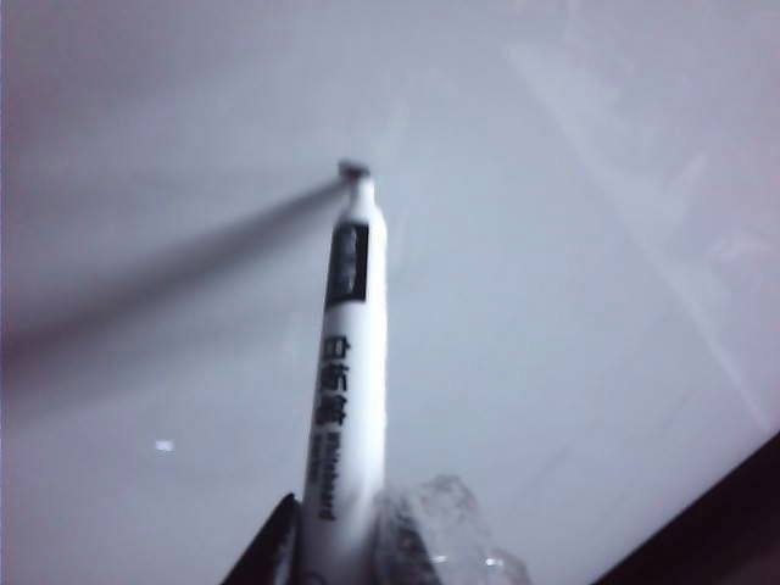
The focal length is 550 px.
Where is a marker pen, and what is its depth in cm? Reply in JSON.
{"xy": [345, 468], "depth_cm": 9.2}
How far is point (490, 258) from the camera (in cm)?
18.5
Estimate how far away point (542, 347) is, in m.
0.209
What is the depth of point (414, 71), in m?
0.149
